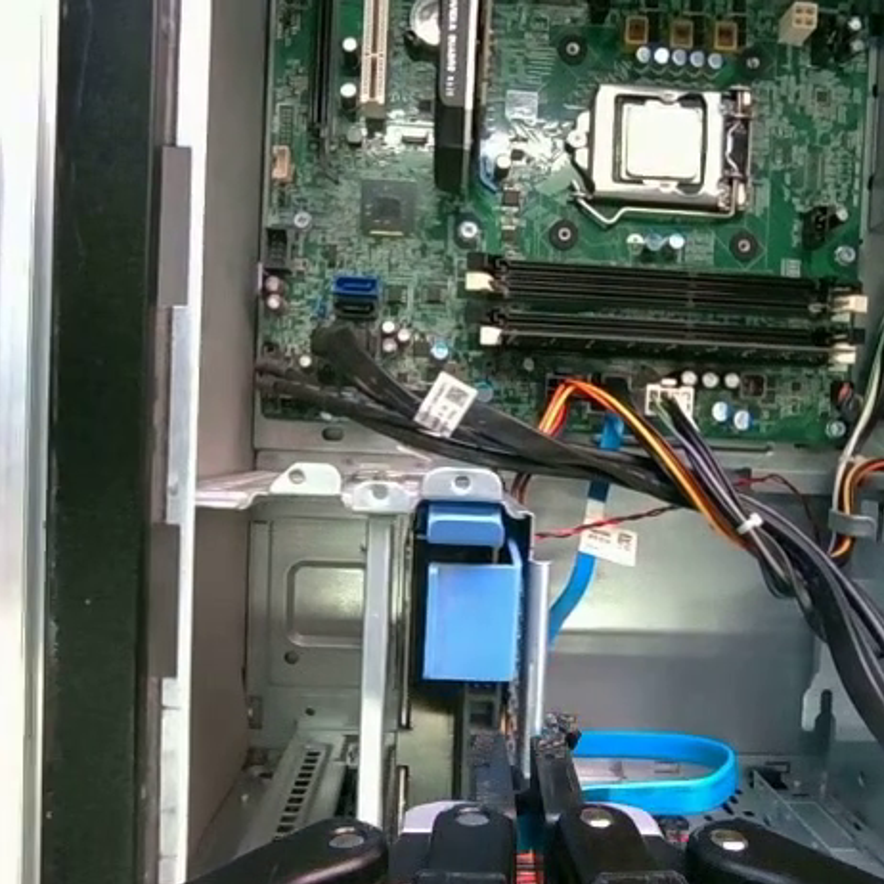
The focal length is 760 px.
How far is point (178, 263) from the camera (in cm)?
15.1
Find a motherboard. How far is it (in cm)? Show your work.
Position in the image: (532, 192)
Edges: (264, 211), (859, 223)
Apparent span = √((859 − 264)² + (223 − 211)²) = 595 px
Physical span ≈ 24.4 cm
Depth = focal length × physical span ÷ apparent span = 760 × 24.4 ÷ 595 = 31.2 cm
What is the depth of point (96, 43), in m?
0.14
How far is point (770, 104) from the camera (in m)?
0.31
